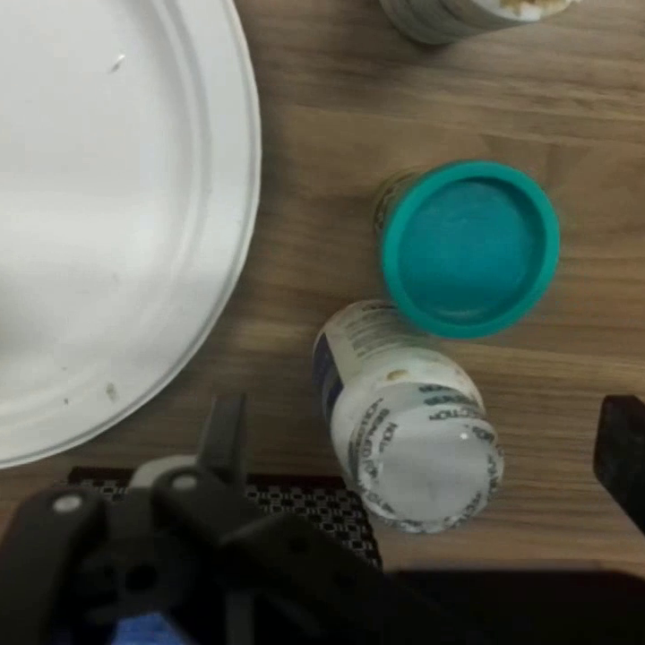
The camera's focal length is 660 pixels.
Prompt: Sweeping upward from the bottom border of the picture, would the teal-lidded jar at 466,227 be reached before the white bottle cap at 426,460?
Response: no

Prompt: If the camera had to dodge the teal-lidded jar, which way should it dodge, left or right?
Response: left

